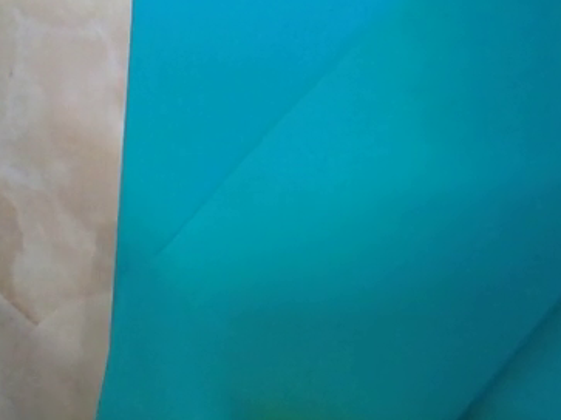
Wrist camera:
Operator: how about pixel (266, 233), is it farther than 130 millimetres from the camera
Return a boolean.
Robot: false
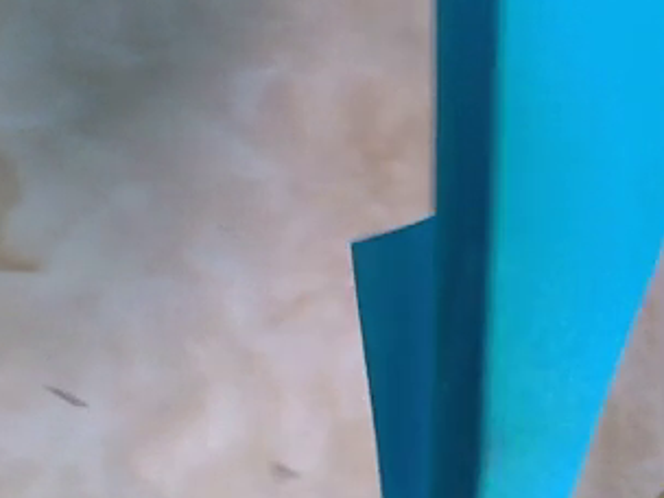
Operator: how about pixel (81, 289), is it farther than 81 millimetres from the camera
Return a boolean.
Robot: true
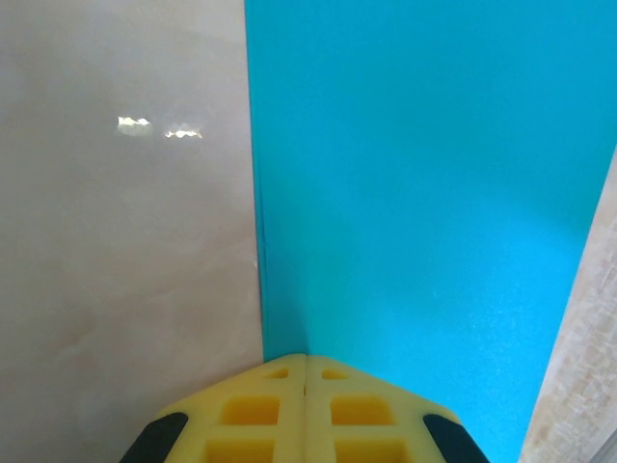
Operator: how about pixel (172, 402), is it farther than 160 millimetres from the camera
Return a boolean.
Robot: false
